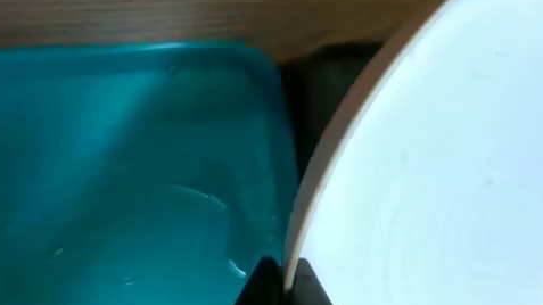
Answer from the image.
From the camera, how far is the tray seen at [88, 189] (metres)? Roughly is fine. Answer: approximately 0.22 metres
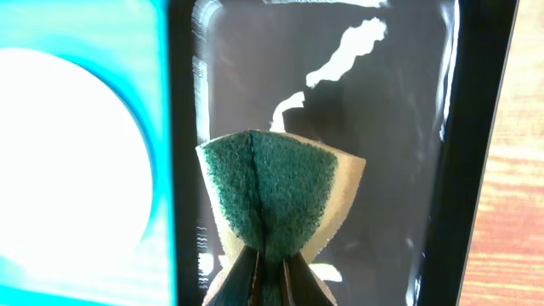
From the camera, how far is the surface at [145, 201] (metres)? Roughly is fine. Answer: approximately 0.24 metres
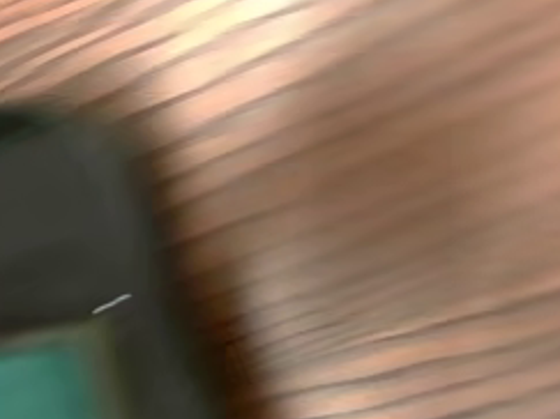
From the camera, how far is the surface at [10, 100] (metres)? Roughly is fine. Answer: approximately 0.22 metres
